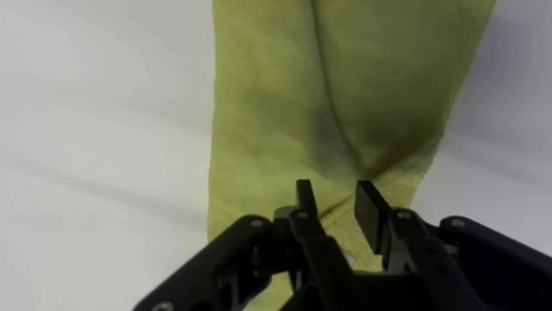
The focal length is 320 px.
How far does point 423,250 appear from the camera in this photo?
97 mm

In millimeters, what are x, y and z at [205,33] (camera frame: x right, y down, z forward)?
(-42, -72, 185)

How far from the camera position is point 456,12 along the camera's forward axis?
16.3cm

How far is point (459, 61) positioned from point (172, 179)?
7.56 inches

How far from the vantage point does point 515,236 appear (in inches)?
8.83

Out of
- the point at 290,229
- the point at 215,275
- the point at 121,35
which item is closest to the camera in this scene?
the point at 215,275

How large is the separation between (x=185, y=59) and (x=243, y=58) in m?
0.041

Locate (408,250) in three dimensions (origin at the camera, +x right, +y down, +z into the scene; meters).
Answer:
(0.040, 0.029, 0.098)

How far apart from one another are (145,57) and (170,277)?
147 millimetres

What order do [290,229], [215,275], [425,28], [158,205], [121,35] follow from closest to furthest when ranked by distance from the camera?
[215,275], [290,229], [425,28], [121,35], [158,205]

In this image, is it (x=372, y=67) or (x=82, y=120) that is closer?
(x=372, y=67)

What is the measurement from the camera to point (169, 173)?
22.1 centimetres

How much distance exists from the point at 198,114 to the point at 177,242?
0.105m

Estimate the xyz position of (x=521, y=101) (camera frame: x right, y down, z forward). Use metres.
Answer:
(0.145, -0.033, 0.189)

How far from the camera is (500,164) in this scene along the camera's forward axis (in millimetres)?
205

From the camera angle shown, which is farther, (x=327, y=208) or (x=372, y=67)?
(x=327, y=208)

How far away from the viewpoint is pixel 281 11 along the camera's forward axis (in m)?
0.164

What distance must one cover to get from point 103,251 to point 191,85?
0.156 m

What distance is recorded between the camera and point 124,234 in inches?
9.60

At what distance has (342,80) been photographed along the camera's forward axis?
0.588 feet

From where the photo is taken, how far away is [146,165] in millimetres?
219

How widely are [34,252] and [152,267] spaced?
3.84 inches
